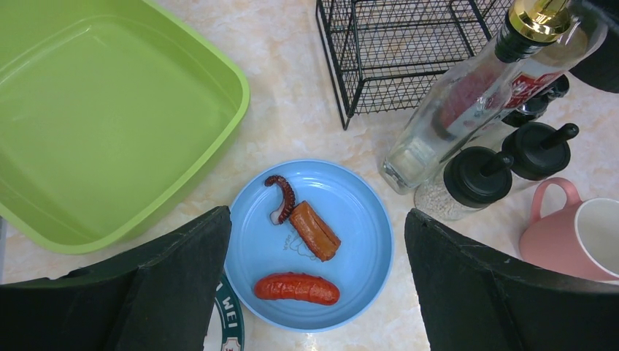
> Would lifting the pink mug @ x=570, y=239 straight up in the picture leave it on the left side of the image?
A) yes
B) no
B
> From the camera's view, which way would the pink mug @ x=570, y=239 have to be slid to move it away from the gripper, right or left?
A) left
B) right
B
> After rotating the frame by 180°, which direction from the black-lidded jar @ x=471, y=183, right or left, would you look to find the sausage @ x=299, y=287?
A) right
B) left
A
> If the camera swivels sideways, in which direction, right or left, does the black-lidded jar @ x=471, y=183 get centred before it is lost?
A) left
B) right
B
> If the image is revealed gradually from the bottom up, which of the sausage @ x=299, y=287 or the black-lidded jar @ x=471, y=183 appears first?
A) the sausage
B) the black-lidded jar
A
